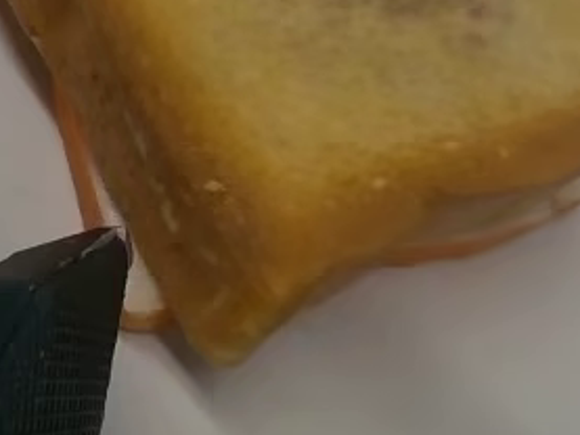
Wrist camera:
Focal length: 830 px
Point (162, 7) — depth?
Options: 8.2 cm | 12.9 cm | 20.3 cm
12.9 cm
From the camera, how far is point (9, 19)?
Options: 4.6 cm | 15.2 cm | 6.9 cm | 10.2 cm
15.2 cm
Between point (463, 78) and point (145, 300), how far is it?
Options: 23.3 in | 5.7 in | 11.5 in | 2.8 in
2.8 in
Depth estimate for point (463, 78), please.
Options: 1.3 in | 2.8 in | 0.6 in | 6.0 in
6.0 in
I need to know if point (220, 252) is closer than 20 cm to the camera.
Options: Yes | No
Yes
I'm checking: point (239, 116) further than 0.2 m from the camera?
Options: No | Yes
No
